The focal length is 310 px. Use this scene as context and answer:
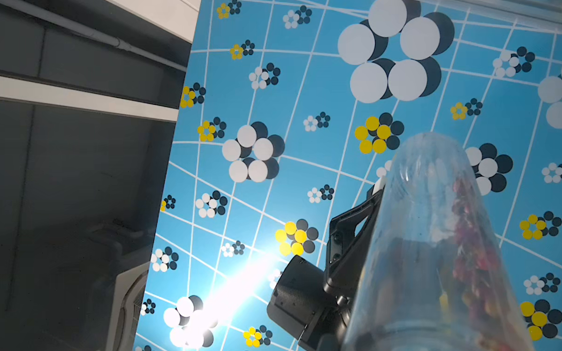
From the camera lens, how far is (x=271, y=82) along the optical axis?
0.712 m

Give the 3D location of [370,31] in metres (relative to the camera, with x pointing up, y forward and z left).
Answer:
(0.276, 0.617, -0.188)

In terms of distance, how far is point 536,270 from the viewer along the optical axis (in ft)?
1.727

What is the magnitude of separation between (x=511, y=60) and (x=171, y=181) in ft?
2.618

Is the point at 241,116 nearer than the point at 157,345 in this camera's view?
Yes

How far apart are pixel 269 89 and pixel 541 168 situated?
0.574 meters

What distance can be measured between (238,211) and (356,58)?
0.426m

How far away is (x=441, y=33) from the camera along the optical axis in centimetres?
56.6

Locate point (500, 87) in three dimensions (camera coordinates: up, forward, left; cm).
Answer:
(15.8, 53.2, -41.9)

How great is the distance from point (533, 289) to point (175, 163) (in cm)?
83.6

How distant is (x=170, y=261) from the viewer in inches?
34.14

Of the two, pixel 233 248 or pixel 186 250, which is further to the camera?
pixel 186 250

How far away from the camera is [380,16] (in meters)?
0.608

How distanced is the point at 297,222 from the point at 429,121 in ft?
1.162

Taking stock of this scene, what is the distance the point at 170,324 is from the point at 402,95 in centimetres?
80.1

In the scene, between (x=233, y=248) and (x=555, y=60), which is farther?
(x=233, y=248)

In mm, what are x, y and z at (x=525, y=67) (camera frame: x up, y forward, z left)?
(191, 513, -458)

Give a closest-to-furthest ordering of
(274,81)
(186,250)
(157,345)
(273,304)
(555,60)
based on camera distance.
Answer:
(273,304)
(555,60)
(274,81)
(186,250)
(157,345)

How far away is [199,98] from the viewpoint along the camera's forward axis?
0.785 metres

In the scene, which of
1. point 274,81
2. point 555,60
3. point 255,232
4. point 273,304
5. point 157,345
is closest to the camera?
point 273,304

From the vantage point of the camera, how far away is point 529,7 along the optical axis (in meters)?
0.501

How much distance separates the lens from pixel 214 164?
0.788m

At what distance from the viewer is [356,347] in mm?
79
